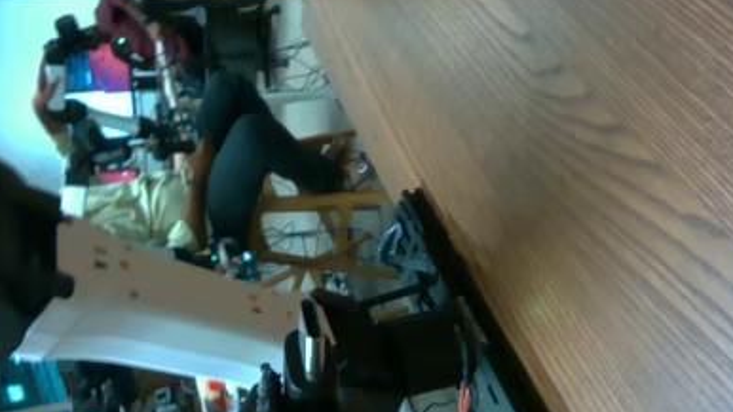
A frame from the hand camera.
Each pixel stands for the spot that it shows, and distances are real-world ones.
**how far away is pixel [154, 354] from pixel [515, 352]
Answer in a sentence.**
The distance from pixel [515, 352] to pixel [154, 354] is 27cm.

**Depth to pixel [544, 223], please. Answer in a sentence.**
From the viewpoint of this photo, pixel [544, 223] is 43cm away.

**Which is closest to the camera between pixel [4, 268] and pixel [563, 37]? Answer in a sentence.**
Between pixel [4, 268] and pixel [563, 37], the lens is nearest to pixel [4, 268].

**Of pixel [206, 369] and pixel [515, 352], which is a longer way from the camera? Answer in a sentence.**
Of pixel [206, 369] and pixel [515, 352], the more remote from the camera is pixel [515, 352].

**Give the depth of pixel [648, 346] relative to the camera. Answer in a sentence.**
The depth at pixel [648, 346] is 36cm.

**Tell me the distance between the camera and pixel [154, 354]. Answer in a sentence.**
Relative to the camera, pixel [154, 354] sits at a depth of 34cm.

